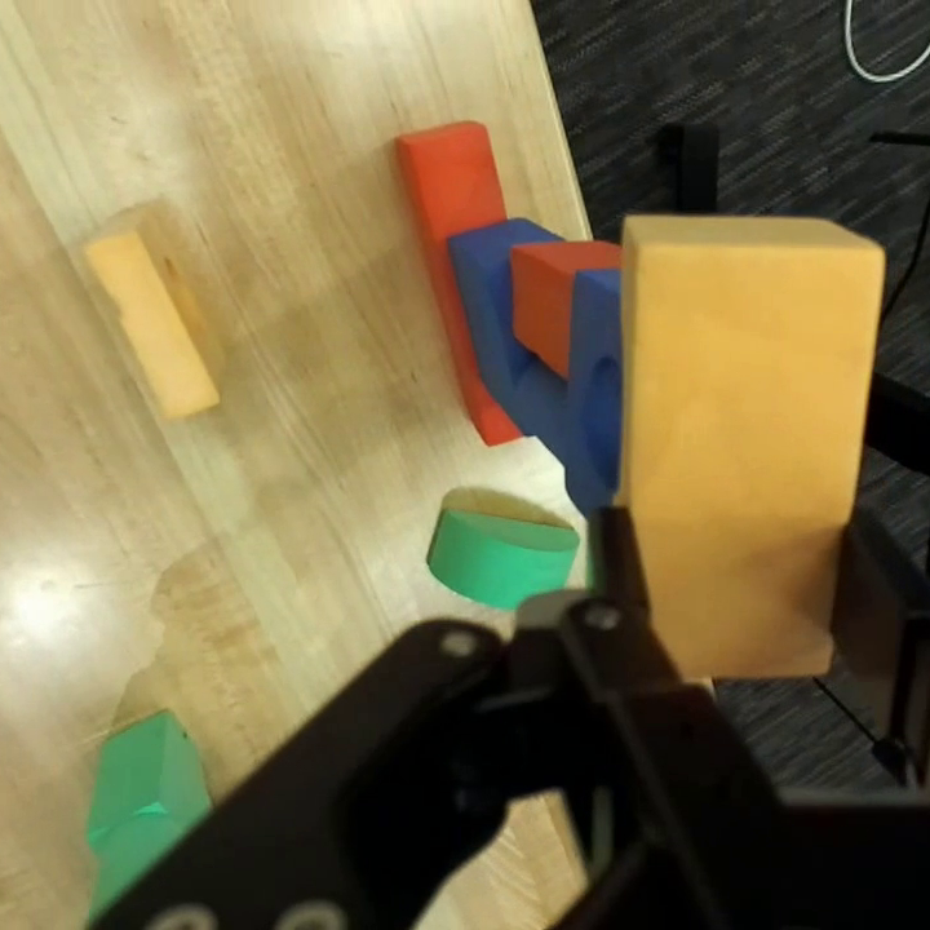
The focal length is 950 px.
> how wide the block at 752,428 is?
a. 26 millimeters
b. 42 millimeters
b.
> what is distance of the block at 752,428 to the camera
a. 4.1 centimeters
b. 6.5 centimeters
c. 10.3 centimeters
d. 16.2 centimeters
d.
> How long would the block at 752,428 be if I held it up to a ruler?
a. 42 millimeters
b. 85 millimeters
b.
